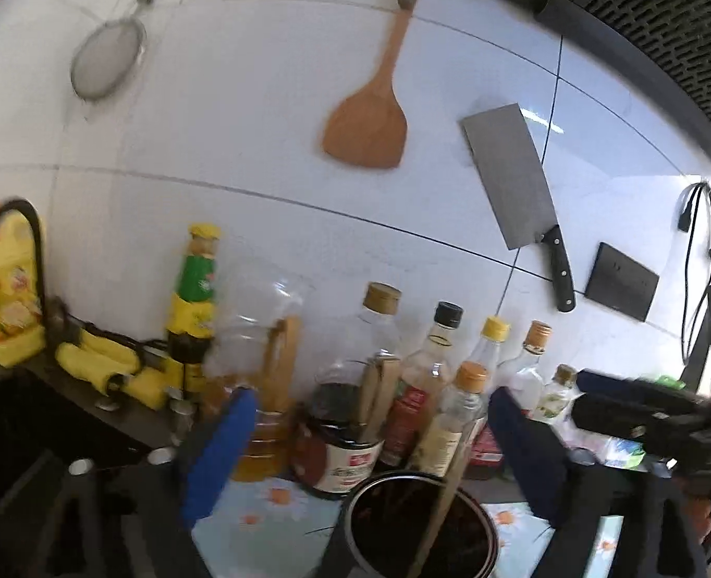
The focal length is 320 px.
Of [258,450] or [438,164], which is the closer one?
[258,450]

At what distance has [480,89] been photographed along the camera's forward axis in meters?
0.339

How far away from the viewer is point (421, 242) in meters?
0.391

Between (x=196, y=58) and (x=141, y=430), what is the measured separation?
52.4 cm

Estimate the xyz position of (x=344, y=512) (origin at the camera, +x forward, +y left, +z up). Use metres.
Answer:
(0.160, 0.008, -0.134)

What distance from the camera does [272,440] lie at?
0.321 metres

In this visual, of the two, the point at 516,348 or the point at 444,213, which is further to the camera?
the point at 516,348

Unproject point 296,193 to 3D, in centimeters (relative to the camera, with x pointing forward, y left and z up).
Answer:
(38.2, 7.3, 11.9)

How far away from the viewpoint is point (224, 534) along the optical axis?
239 mm

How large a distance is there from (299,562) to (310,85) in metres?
0.544

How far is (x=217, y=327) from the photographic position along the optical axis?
37.1 cm

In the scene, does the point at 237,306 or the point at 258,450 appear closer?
the point at 258,450

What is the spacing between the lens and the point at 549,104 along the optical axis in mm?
335

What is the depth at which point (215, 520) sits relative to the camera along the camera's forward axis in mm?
251

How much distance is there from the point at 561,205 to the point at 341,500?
0.486 metres

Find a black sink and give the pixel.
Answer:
[1,449]

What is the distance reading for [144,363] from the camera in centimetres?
42.7

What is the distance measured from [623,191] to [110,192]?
806mm
